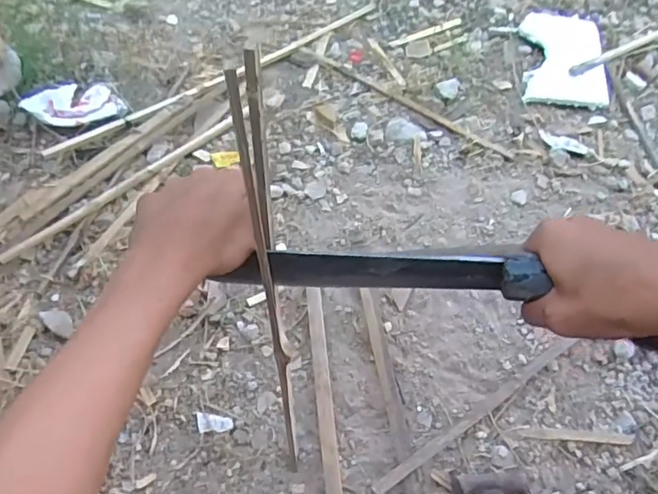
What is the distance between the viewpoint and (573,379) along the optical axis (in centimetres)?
75.7

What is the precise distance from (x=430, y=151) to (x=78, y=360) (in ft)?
2.537

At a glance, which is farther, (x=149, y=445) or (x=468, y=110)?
(x=468, y=110)

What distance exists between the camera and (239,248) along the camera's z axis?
1.383 feet

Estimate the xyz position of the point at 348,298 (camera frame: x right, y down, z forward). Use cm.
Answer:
(2.8, 7.5, 81.1)

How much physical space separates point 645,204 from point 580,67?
0.990ft

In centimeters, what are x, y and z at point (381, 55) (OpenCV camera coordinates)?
(10.4, -37.8, 110.0)

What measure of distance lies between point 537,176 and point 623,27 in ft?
1.516

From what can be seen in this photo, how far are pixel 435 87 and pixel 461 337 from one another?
1.610 ft

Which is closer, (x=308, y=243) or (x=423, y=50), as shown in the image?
(x=308, y=243)

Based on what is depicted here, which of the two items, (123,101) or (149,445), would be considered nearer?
(149,445)

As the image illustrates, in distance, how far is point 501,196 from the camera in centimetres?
92.4

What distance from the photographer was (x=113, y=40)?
3.511 ft

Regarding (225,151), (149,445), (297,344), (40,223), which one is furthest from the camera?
(225,151)

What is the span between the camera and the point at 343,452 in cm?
69.1

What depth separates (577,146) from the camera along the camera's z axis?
38.46 inches

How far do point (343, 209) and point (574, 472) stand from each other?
493 millimetres

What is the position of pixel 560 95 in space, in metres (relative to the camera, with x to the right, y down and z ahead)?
(0.428, -0.281, 1.033)

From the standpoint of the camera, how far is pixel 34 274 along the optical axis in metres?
0.815

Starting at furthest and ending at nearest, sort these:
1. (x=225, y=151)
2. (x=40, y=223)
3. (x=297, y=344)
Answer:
(x=225, y=151) > (x=40, y=223) > (x=297, y=344)

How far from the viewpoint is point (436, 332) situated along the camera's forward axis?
79.2 centimetres

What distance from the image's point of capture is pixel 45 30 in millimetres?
1069

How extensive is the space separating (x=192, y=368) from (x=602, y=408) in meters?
0.542
